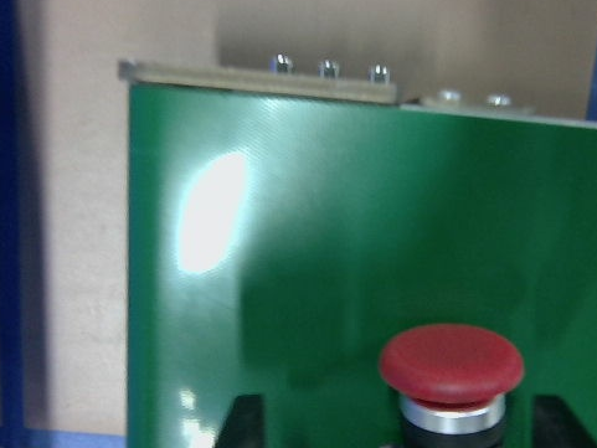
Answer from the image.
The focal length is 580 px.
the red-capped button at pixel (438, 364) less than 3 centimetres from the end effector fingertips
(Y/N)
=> Y.
